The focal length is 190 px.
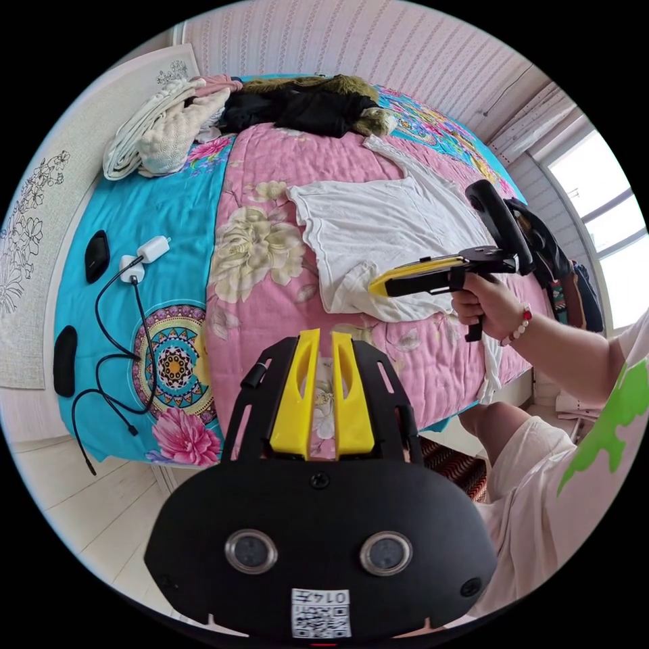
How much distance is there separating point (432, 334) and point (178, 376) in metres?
0.434

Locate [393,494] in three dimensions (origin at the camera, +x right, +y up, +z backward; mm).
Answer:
(19, -47, -40)

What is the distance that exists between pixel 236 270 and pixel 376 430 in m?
0.292

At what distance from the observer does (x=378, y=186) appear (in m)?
0.358

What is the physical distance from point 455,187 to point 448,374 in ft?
1.965

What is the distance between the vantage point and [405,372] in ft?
0.995

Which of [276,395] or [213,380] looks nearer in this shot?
[276,395]

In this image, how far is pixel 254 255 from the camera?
28.3cm

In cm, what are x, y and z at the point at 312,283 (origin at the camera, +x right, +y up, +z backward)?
(-2.1, 7.2, -28.4)

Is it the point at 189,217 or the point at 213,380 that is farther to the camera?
the point at 189,217

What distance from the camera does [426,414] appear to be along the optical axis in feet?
1.016

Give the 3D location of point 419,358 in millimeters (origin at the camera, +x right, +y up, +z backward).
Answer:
(166, -50, -313)

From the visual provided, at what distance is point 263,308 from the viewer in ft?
0.862

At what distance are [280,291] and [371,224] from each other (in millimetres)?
225

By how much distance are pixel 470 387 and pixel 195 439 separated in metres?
0.537

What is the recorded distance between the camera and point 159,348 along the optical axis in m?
0.230

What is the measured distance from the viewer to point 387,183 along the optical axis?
1.195 ft

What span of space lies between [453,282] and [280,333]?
22.8 cm

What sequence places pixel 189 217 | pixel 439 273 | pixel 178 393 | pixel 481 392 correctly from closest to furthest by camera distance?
pixel 439 273 → pixel 178 393 → pixel 189 217 → pixel 481 392

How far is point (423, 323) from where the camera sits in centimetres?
31.7

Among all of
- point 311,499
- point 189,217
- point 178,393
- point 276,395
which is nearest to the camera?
point 311,499

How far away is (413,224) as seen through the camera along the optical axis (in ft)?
1.170
